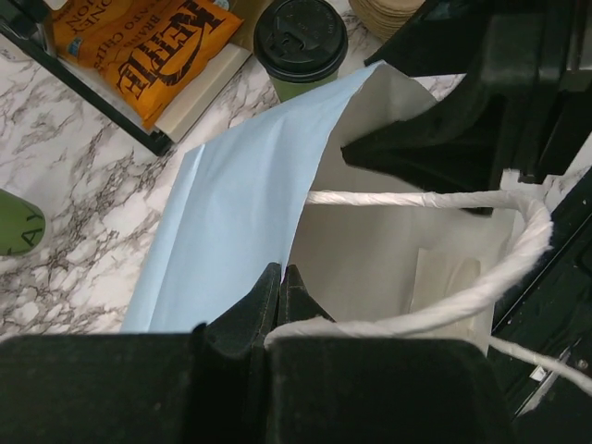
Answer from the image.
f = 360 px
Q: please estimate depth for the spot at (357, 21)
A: 0.469 meters.
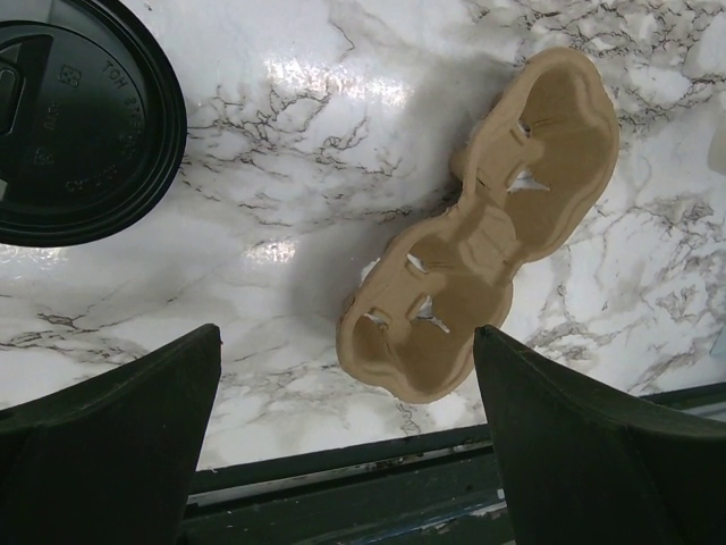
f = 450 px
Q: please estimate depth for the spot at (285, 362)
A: 0.269 meters.
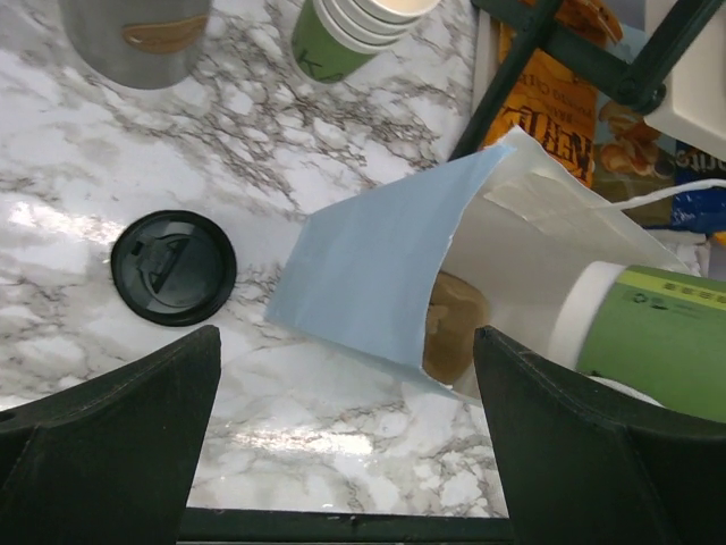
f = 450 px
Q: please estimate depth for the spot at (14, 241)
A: 0.330 meters.
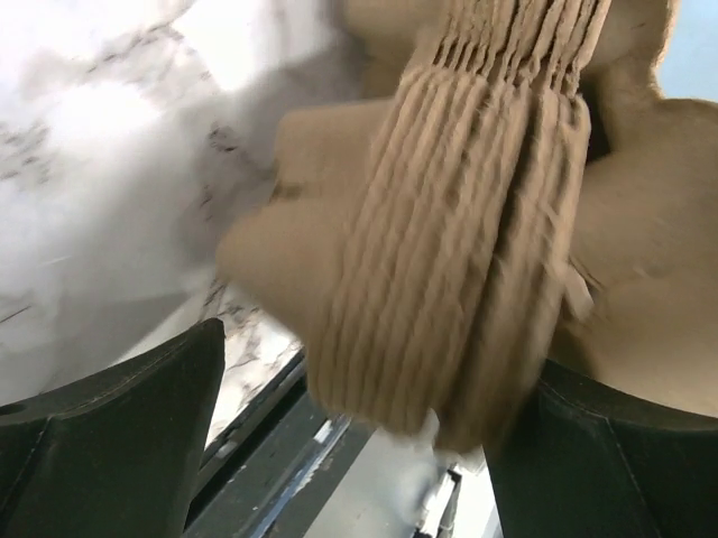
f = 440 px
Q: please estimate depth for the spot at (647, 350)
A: 0.106 meters.
